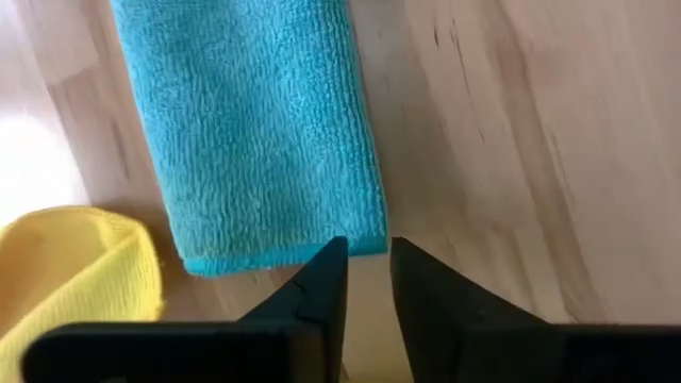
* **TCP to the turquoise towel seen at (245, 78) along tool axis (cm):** 3
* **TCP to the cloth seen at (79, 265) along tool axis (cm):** 2
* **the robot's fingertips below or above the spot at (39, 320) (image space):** above
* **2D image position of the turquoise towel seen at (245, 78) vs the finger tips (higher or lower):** higher
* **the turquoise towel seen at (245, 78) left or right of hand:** left
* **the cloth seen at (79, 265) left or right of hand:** left
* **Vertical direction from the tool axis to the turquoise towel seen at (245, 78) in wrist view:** up
